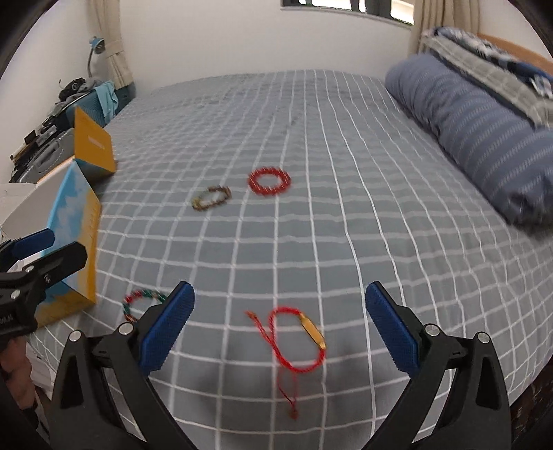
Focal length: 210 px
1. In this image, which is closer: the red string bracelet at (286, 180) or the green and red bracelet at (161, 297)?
The green and red bracelet.
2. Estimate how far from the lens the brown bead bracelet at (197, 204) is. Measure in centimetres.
Approx. 31.2cm.
